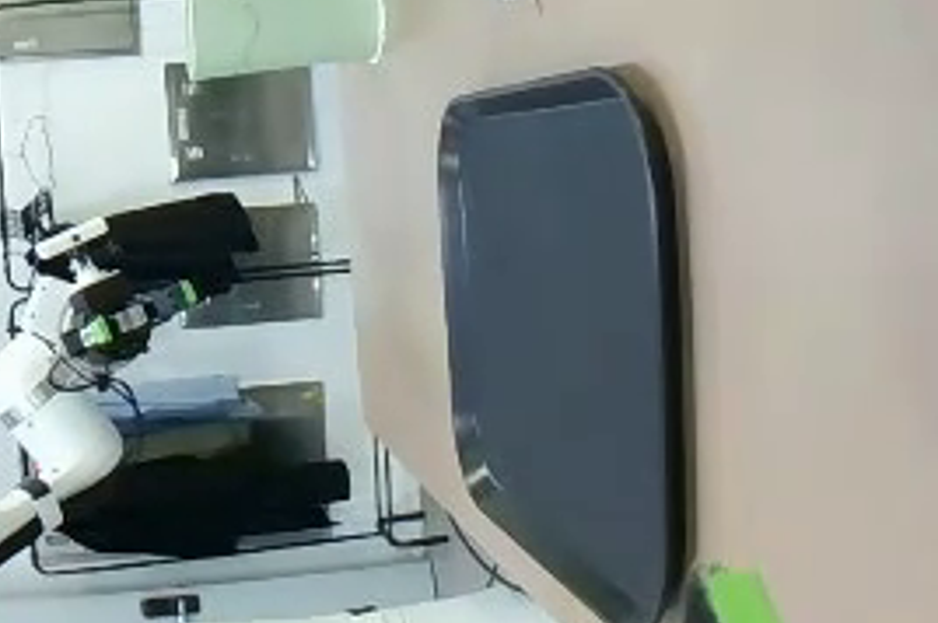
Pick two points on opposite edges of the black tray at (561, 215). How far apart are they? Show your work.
True size ~ 26.6 cm
Edge pixels: (554, 77), (583, 601)
Size in the image = sqrt((583 - 554)**2 + (601 - 77)**2) = 525 px
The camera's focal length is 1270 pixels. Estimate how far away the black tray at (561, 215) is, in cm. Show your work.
Depth = focal length * true size / size in the image = 1270 * 26.6 / 525 = 64.3 cm
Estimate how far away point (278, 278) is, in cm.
442.3
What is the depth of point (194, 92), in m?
4.397
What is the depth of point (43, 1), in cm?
433.8
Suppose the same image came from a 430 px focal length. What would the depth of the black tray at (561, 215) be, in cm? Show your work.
Depth = focal length * true size / size in the image = 430 * 26.6 / 525 = 21.8 cm
